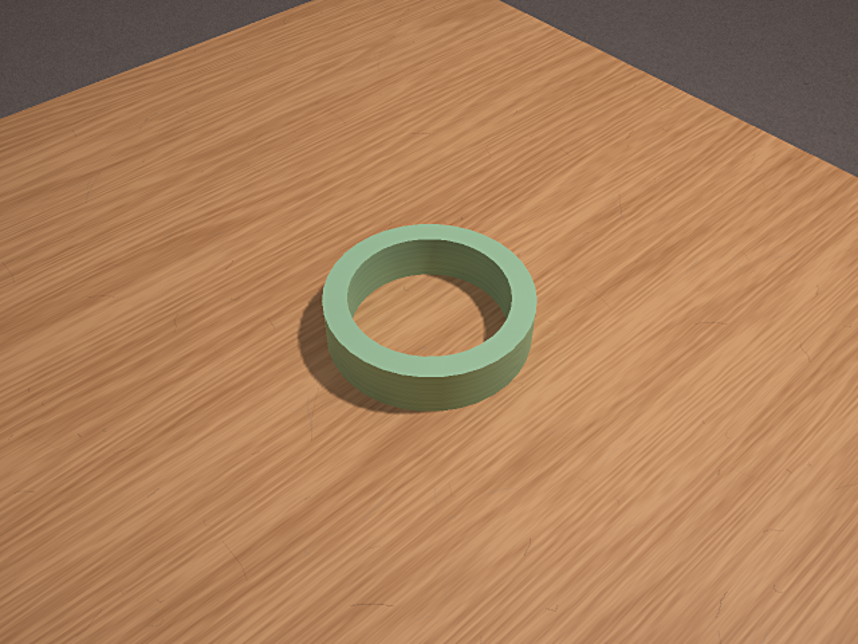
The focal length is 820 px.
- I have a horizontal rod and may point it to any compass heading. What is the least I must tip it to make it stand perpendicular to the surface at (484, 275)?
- ~0°
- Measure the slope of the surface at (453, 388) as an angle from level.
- ~90°
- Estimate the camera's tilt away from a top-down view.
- ~43°
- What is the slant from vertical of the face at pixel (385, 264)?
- ~0°
